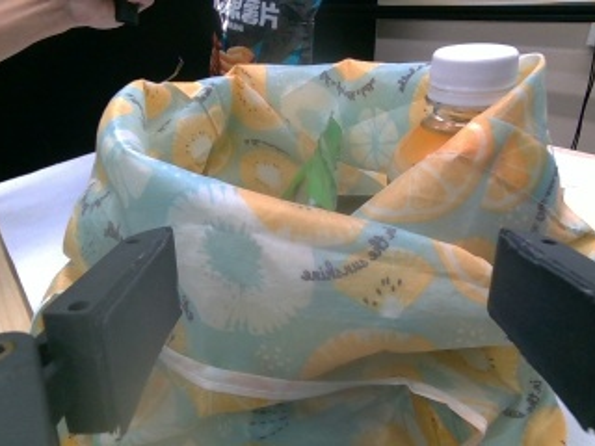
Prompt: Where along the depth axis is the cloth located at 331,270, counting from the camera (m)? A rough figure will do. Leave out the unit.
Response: 0.12

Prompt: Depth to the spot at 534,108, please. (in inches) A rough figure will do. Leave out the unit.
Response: 5

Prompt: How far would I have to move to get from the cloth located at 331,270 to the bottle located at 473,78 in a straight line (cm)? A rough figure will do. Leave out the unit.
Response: 9

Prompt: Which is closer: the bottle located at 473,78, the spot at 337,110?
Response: bottle located at 473,78

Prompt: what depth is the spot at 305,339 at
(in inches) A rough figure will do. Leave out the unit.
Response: 5

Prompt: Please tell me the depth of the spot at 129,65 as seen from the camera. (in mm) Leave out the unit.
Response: 1127

